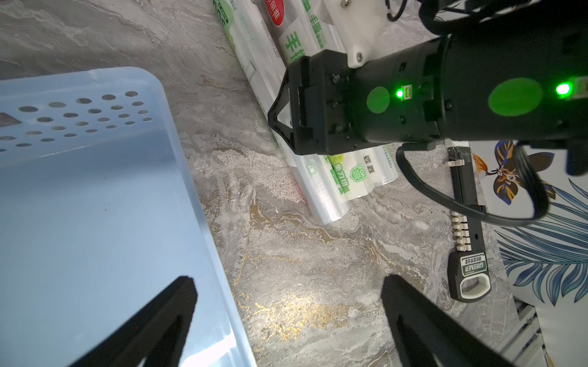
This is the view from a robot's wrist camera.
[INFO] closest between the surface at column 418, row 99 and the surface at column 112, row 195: the surface at column 418, row 99
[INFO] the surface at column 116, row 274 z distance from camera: 192mm
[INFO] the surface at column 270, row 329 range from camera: 238mm
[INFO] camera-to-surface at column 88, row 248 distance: 187mm
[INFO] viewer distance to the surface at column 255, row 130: 264mm
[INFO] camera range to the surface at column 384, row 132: 146mm
